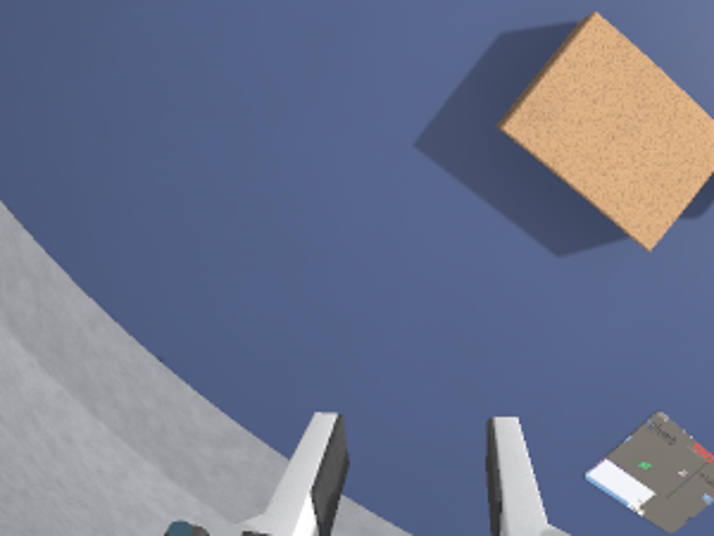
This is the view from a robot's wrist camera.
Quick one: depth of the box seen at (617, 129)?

6.5 inches

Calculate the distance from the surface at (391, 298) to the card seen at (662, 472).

6.9 inches

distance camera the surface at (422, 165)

8.1 inches

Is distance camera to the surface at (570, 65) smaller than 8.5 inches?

Yes

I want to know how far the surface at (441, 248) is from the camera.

8.5 inches

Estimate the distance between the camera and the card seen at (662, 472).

9.1 inches

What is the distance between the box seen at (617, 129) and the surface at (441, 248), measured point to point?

3.4 inches

